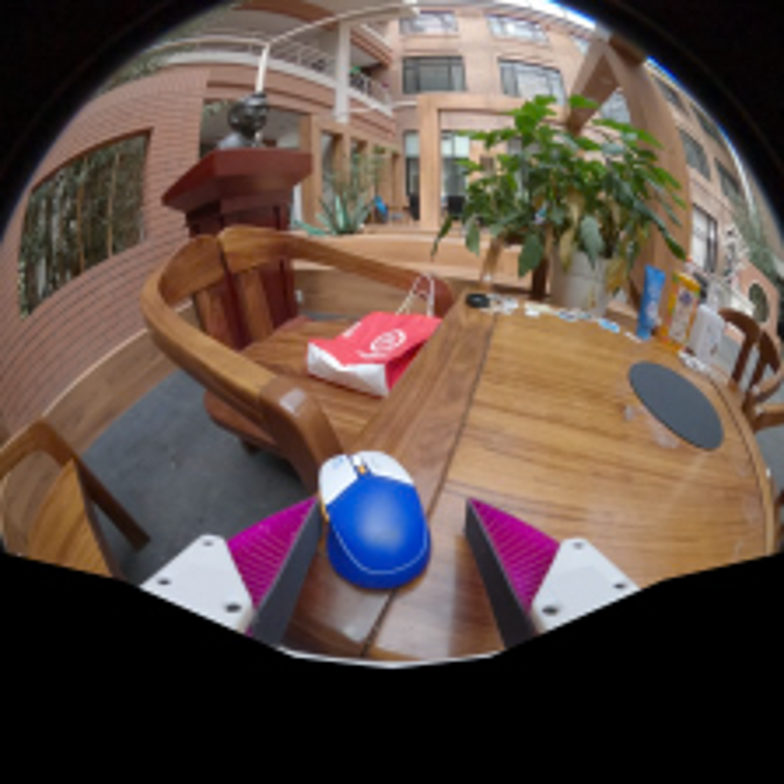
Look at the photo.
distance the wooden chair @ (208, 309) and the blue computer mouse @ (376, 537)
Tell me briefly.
Around 29.9 inches, point to point.
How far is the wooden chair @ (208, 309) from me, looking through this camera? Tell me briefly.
Roughly 26.5 inches.
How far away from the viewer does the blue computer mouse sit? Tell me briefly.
It's roughly 6.0 inches from the lens.
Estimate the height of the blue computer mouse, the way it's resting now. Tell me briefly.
It's 1.7 inches tall.
